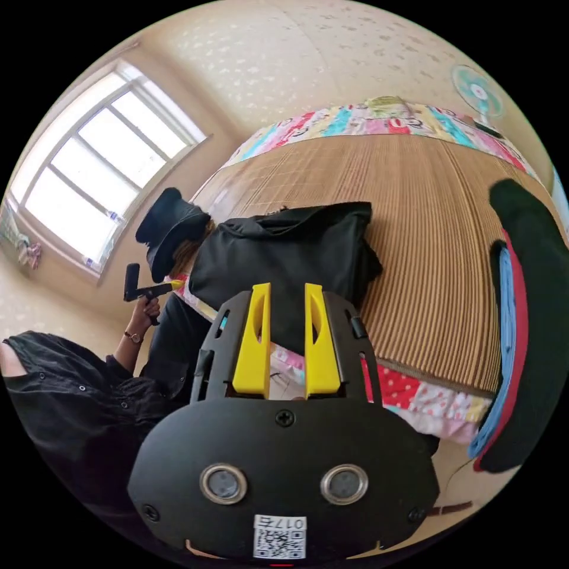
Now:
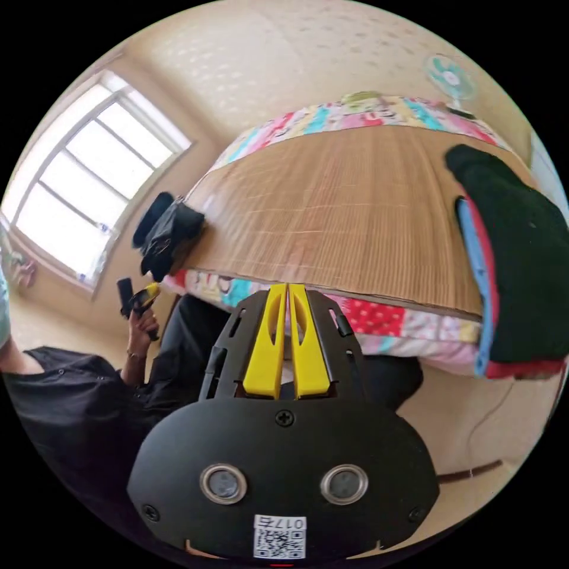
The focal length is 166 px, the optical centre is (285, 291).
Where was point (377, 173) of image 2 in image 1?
[406, 190]
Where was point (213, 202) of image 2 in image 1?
[222, 202]
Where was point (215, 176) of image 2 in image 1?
[227, 174]
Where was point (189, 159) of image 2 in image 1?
[203, 152]
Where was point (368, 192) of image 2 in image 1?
[394, 214]
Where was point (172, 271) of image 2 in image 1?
[172, 274]
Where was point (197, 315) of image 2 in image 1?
[192, 327]
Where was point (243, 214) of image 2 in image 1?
hidden
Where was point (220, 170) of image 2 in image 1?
[233, 167]
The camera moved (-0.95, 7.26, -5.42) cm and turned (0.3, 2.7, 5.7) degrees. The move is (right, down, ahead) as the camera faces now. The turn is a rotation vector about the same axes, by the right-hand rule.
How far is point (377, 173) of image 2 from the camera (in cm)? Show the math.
Same point in image 1: (406, 190)
Lens distortion: too large to triangulate
Depth ~ 38.8 cm
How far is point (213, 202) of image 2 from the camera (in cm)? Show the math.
Same point in image 1: (222, 202)
Lens distortion: too large to triangulate
Depth ~ 77.6 cm
